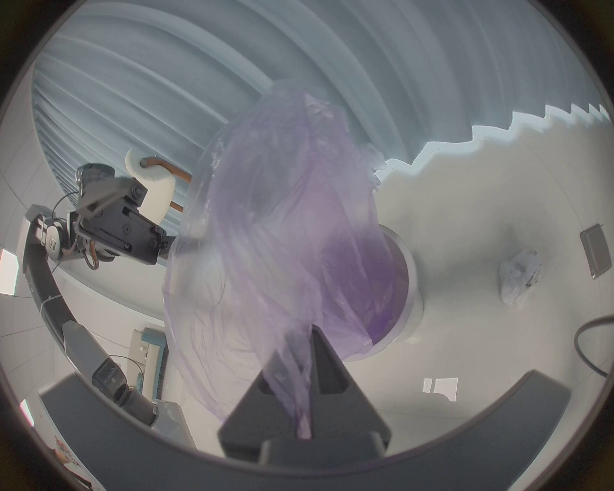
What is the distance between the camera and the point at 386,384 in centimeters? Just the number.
29.9

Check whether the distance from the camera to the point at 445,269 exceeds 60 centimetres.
No

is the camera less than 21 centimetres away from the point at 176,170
No

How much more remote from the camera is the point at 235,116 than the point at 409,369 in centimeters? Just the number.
16.2

